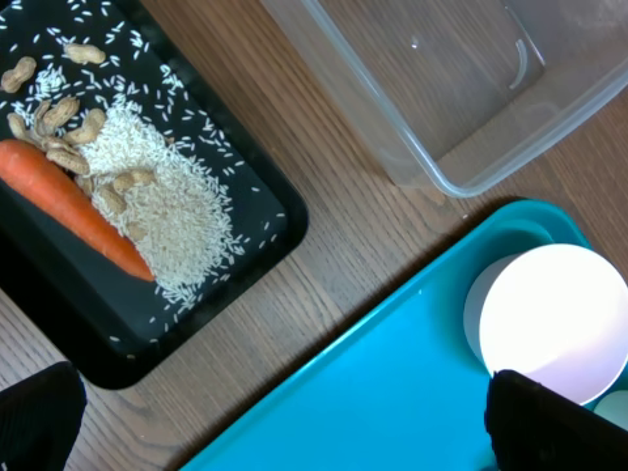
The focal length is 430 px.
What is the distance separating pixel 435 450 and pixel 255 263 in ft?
0.694

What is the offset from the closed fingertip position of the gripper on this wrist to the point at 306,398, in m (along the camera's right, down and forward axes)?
(0.001, 0.093, 0.235)

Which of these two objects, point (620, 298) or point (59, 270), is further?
point (620, 298)

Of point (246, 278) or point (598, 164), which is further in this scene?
point (598, 164)

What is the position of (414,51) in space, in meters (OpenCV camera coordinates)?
(0.077, -0.143, 0.335)

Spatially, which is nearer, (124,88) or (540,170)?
(124,88)

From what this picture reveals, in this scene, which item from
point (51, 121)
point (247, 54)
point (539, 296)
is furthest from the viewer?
point (539, 296)

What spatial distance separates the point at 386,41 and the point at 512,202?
0.535ft

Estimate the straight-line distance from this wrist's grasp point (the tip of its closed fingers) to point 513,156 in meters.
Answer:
0.215

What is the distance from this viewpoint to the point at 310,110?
1.064ft

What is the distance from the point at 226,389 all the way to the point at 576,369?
26.7 cm

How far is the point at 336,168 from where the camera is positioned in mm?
330

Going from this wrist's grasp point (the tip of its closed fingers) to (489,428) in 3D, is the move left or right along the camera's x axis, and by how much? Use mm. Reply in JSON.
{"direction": "right", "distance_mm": 47}

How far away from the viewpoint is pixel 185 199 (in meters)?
0.303

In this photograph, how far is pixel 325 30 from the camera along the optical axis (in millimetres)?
225

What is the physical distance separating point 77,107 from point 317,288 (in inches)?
8.61

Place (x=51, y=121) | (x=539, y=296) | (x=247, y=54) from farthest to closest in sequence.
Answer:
1. (x=539, y=296)
2. (x=247, y=54)
3. (x=51, y=121)

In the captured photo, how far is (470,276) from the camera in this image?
348 mm

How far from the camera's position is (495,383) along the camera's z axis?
0.314 ft

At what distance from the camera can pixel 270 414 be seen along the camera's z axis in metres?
0.326

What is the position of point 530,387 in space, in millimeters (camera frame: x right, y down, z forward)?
(42, 30, 85)

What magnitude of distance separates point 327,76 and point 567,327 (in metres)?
0.269

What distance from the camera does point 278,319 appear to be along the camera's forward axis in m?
0.328

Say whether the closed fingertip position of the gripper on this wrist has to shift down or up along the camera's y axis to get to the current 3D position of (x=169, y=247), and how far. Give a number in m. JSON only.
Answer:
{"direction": "up", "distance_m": 0.025}

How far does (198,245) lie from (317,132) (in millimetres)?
124

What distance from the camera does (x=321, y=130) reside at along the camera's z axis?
326 mm

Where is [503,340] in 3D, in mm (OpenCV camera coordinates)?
(148, 83, 343)
